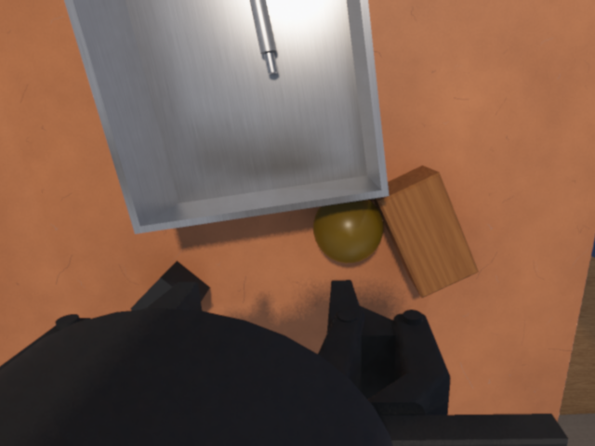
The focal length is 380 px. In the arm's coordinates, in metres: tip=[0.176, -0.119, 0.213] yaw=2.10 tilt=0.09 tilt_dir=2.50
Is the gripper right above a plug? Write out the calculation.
Plug: pixel (264, 33)
Where the gripper would land: (291, 215)
Error right in the picture ≈ -0.007 m
Error up in the picture ≈ 0.098 m
Picture right, in the arm's axes = (cos(yaw), sin(yaw)) = (cos(2.10), sin(2.10)) = (-0.505, 0.863)
Picture up, in the arm's axes = (-sin(yaw), cos(yaw)) = (-0.863, -0.505)
Move = error right × picture right + error up × picture up = -0.007 × (-0.505, 0.863) + 0.098 × (-0.863, -0.505) = (-0.081, -0.056) m
Target = tip + move = (0.176, -0.119) + (-0.081, -0.056) = (0.095, -0.175) m
Length of the move = √((-0.081)² + (-0.056)²) = 0.098 m
Lined up (within 0.02 m)? 0.098 ≥ 0.02, so no
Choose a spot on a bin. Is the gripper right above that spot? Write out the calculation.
Bin: pixel (227, 109)
Where the gripper would land: (291, 215)
Error right in the picture ≈ -0.032 m
Error up in the picture ≈ 0.063 m
Picture right, in the arm's axes = (cos(yaw), sin(yaw)) = (cos(2.10), sin(2.10)) = (-0.505, 0.863)
Picture up, in the arm's axes = (-sin(yaw), cos(yaw)) = (-0.863, -0.505)
Move = error right × picture right + error up × picture up = -0.032 × (-0.505, 0.863) + 0.063 × (-0.863, -0.505) = (-0.038, -0.059) m
Target = tip + move = (0.176, -0.119) + (-0.038, -0.059) = (0.138, -0.178) m
Length of the move = √((-0.038)² + (-0.059)²) = 0.070 m
Lined up (within 0.02 m)? 0.070 ≥ 0.02, so no
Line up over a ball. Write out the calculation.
Ball: pixel (349, 230)
Where the gripper would land: (291, 215)
Error right in the picture ≈ 0.033 m
Error up in the picture ≈ 0.001 m
Picture right, in the arm's axes = (cos(yaw), sin(yaw)) = (cos(2.10), sin(2.10)) = (-0.505, 0.863)
Picture up, in the arm's axes = (-sin(yaw), cos(yaw)) = (-0.863, -0.505)
Move = error right × picture right + error up × picture up = 0.033 × (-0.505, 0.863) + 0.001 × (-0.863, -0.505) = (-0.018, 0.028) m
Target = tip + move = (0.176, -0.119) + (-0.018, 0.028) = (0.158, -0.091) m
Length of the move = √((-0.018)² + 0.028²) = 0.033 m
Lined up before the move (within 0.02 m)? 0.033 ≥ 0.02, so no
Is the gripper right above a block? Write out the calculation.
Block: pixel (426, 230)
Where the gripper would land: (291, 215)
Error right in the picture ≈ 0.074 m
Error up in the picture ≈ -0.002 m
Picture right, in the arm's axes = (cos(yaw), sin(yaw)) = (cos(2.10), sin(2.10)) = (-0.505, 0.863)
Picture up, in the arm's axes = (-sin(yaw), cos(yaw)) = (-0.863, -0.505)
Move = error right × picture right + error up × picture up = 0.074 × (-0.505, 0.863) + (-0.002) × (-0.863, -0.505) = (-0.036, 0.065) m
Target = tip + move = (0.176, -0.119) + (-0.036, 0.065) = (0.140, -0.054) m
Length of the move = √((-0.036)² + 0.065²) = 0.074 m
Lined up (within 0.02 m)? 0.074 ≥ 0.02, so no
